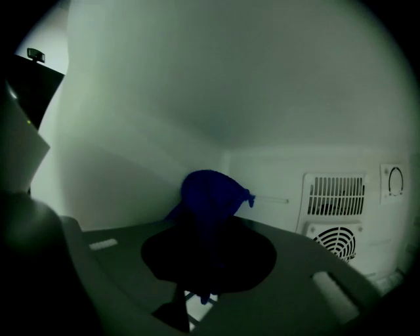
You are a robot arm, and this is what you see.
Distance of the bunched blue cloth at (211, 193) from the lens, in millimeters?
About 102 millimeters
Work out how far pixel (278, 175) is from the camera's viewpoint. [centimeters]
About 11.6 centimeters
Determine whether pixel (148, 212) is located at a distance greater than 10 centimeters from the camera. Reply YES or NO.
NO
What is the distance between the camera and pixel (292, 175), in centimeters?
About 10.6 centimeters
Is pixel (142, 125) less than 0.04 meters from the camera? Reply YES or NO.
NO
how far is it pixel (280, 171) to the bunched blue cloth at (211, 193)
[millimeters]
About 95 millimeters
